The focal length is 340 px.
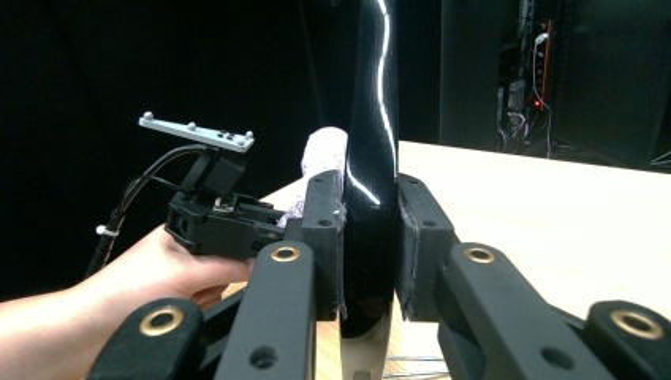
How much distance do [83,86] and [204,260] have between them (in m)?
0.888

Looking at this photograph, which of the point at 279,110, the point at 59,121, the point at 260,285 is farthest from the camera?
the point at 279,110

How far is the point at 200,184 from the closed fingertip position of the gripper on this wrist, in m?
0.172

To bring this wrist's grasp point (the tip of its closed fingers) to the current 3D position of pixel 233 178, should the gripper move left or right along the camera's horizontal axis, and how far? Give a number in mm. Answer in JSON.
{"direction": "left", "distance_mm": 82}

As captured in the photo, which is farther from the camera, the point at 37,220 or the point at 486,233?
the point at 37,220

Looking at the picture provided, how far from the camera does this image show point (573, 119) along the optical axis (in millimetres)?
1606

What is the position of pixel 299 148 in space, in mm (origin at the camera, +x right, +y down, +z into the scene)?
(-138, -175, 1397)

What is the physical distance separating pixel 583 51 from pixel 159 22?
1.664m

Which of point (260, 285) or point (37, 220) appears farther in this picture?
point (37, 220)

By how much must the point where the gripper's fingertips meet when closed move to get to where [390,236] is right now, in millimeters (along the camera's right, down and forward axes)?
(6, 4, -23)

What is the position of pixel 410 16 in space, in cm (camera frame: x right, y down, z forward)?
(28.1, -64.0, 125.3)

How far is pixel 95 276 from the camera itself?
0.813 ft

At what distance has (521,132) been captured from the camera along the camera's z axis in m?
1.784

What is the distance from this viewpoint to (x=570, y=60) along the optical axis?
1.565 metres

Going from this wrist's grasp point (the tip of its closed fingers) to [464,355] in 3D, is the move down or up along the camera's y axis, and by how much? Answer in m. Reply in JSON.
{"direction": "down", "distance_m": 0.024}

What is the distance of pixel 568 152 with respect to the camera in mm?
1671

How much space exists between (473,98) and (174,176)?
3.716 ft

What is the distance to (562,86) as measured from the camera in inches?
64.80

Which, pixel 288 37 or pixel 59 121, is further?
pixel 288 37

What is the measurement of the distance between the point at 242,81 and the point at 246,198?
0.984 metres

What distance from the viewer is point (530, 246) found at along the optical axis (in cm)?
34.2

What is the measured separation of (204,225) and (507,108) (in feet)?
5.869

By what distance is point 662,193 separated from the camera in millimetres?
377

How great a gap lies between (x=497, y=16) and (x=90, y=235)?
4.868ft

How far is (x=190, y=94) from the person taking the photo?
1.061 meters

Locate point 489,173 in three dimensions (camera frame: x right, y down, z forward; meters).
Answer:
(0.224, -0.025, 0.493)

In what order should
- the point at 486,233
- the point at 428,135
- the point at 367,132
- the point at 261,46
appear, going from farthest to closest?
the point at 428,135 > the point at 261,46 > the point at 486,233 > the point at 367,132
